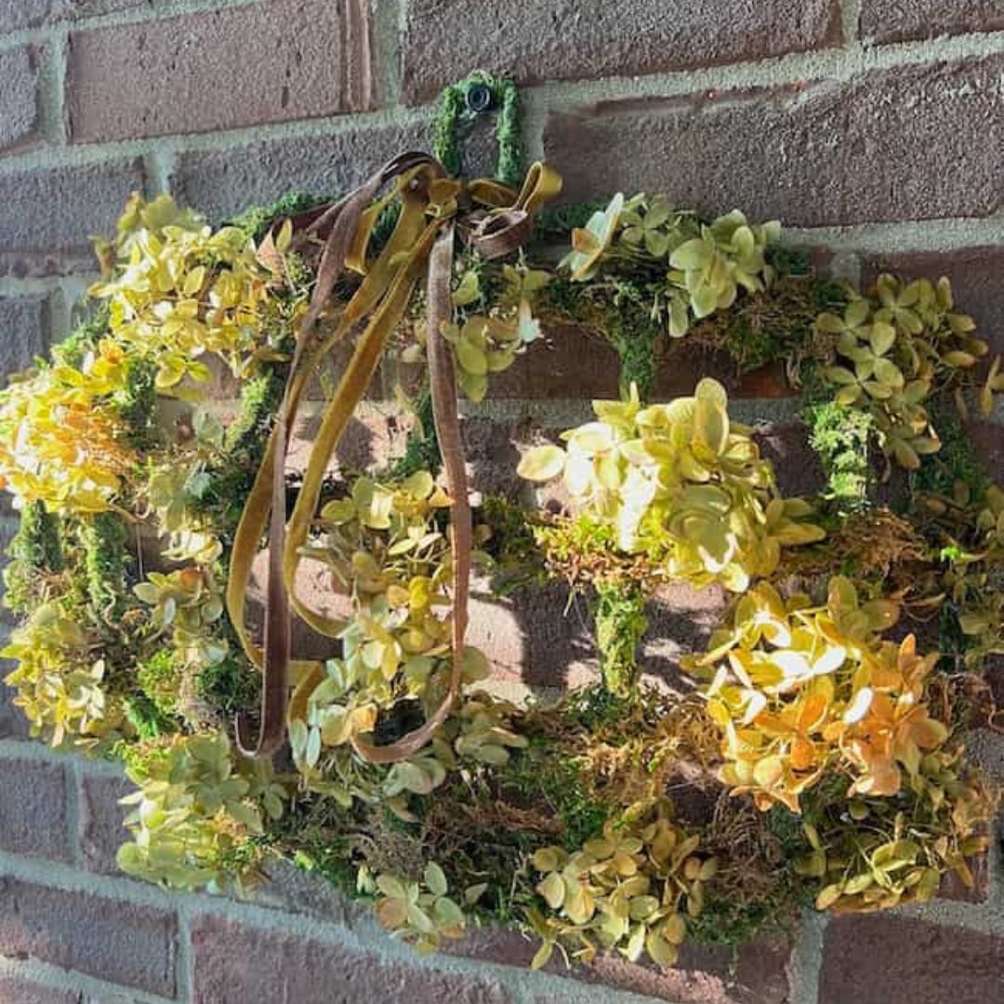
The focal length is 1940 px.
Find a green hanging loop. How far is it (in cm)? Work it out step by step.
Position in the image: (466, 113)
Edges: (466, 77), (497, 179)
Size in the image = sqrt((497 - 466)^2 + (179 - 77)^2) = 107 px
Real size ≈ 5.3 cm
Depth = focal length * real size / size in the image = 1940 * 5.3 / 107 = 96.1 cm
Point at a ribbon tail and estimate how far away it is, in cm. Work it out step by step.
Position in the image: (453, 486)
Edges: (413, 755), (449, 221)
Size in the image = sqrt((449 - 413)^2 + (755 - 221)^2) = 535 px
Real size ≈ 23.7 cm
Depth = focal length * real size / size in the image = 1940 * 23.7 / 535 = 85.9 cm
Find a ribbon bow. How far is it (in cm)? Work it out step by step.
Position in the image: (377, 313)
Edges: (272, 750), (438, 163)
Size in the image = sqrt((438 - 272)^2 + (750 - 163)^2) = 610 px
Real size ≈ 28.0 cm
Depth = focal length * real size / size in the image = 1940 * 28.0 / 610 = 89.0 cm
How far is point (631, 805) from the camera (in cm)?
89.8
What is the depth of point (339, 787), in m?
0.92
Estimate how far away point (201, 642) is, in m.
0.95
